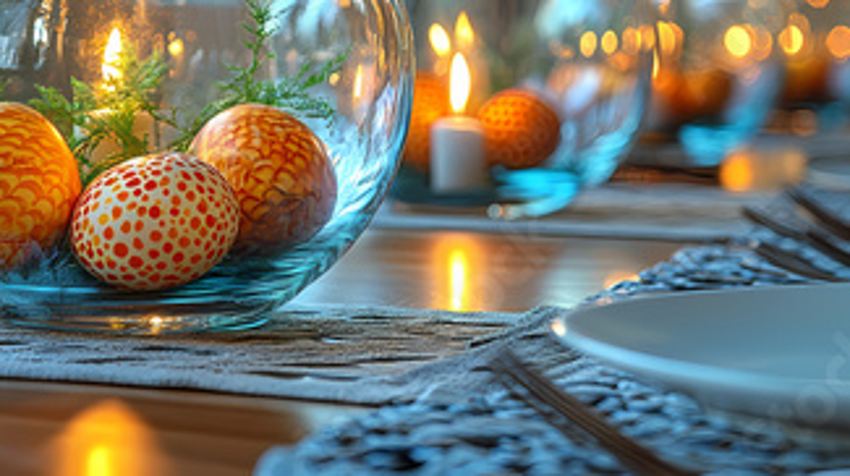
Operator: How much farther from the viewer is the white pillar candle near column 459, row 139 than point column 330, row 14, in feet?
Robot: 1.3 ft
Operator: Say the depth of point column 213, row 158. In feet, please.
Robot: 3.3 ft
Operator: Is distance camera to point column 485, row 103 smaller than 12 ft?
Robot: Yes
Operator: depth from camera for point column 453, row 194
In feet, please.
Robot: 4.7 ft
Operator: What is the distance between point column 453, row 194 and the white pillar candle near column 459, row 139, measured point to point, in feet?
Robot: 0.1 ft
